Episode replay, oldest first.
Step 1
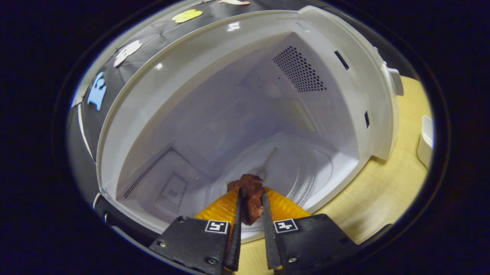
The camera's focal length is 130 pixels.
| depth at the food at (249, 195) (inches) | 5 |
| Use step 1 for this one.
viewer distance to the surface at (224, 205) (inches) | 4 |
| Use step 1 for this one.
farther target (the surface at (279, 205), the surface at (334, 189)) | surface at (334, 189) |
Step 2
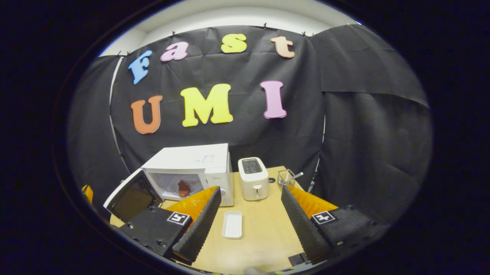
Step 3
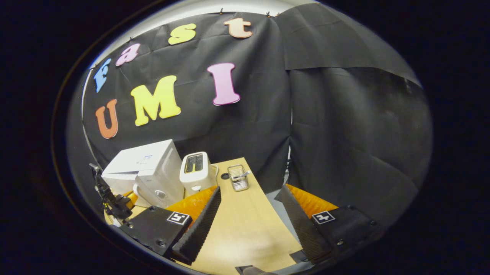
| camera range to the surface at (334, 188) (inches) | 24 |
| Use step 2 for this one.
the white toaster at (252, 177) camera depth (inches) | 20 |
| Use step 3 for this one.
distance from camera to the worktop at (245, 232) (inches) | 13 |
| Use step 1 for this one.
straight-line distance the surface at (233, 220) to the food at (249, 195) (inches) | 2 |
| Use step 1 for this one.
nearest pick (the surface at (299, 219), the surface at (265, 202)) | surface at (299, 219) |
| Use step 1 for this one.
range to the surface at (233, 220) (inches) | 3 |
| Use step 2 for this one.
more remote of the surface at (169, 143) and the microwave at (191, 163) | surface at (169, 143) |
